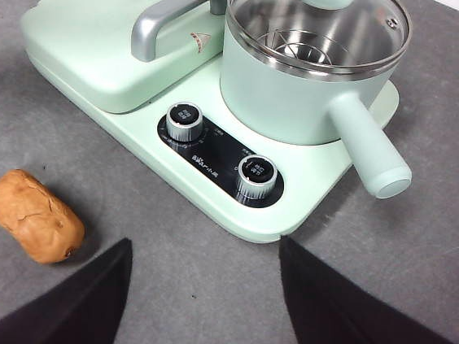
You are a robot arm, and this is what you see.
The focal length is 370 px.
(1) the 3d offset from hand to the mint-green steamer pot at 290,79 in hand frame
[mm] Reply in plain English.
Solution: That's 66 millimeters to the right, 28 millimeters up and 189 millimeters forward.
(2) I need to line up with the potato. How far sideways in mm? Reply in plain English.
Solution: 149 millimeters to the left, more or less.
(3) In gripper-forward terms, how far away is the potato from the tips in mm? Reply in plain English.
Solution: The potato: 162 millimeters.
